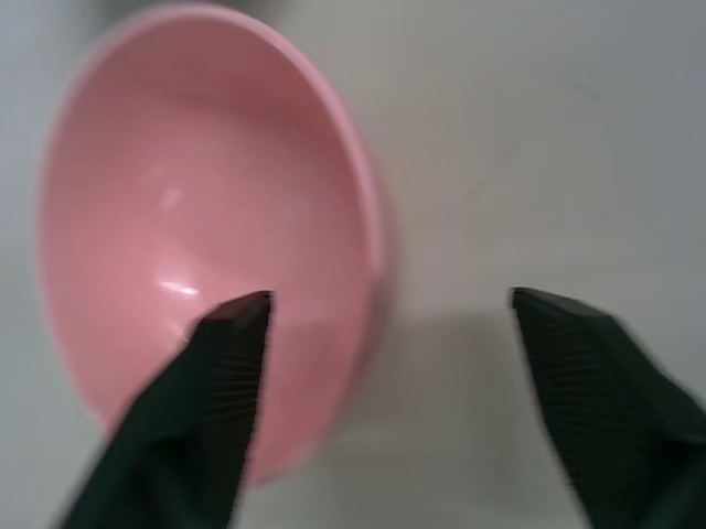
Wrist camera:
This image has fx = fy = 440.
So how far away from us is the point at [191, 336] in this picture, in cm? 7.5 cm
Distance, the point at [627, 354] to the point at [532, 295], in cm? 2.7 cm
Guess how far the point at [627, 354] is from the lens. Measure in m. 0.069 m
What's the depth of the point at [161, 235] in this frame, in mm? 182 mm
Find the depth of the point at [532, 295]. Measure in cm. 9.4 cm
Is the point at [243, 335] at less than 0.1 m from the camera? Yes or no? yes
